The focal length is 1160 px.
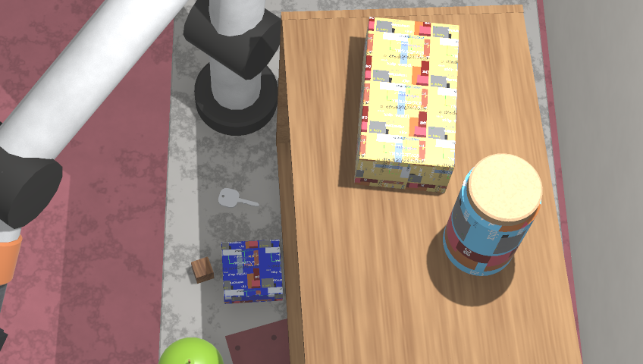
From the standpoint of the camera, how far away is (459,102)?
50.06 inches

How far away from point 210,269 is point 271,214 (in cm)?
12.0

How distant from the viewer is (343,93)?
1268mm

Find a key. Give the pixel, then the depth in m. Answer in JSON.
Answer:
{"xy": [233, 199], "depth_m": 1.559}

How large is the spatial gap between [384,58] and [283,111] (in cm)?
31.5

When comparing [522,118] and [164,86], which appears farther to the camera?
[164,86]

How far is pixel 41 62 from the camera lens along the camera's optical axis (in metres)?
2.331

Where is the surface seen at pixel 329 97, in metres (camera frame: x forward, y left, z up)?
(1.265, -0.009, 0.092)

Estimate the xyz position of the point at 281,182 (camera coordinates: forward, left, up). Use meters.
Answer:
(1.565, 0.054, -0.001)

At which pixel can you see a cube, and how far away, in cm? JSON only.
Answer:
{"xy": [202, 270], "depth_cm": 149.4}

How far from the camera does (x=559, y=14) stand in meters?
2.325

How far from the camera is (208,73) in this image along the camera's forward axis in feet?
5.250

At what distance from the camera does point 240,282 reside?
1.485m

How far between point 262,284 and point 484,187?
491 millimetres

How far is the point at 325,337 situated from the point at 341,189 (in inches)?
6.37

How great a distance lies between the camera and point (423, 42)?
4.020 ft

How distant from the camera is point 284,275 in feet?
4.975

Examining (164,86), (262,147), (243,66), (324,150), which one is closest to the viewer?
(324,150)

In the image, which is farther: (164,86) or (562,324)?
(164,86)
